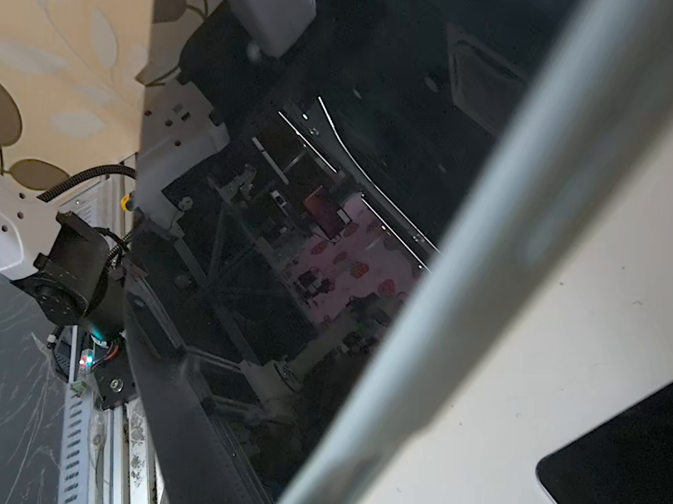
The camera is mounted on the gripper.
Question: What distance separates pixel (499, 325) from the camera? Answer in cm. A rough figure will do. Format: JSON
Answer: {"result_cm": 5}

Question: Pixel (647, 445) and pixel (587, 307): which is further from the camera? Format: JSON
Answer: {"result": "pixel (587, 307)"}

Question: Would you say pixel (83, 308) or pixel (524, 388) is farther from the camera? Format: JSON
Answer: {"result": "pixel (83, 308)"}

Question: What's the z-distance of pixel (612, 350) from the camera? Answer in cm. A rough figure will do. Format: JSON
Answer: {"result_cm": 36}

Question: Distance of pixel (77, 291) from the lens? Answer in cm. A rough figure will do. Format: JSON
Answer: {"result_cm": 40}

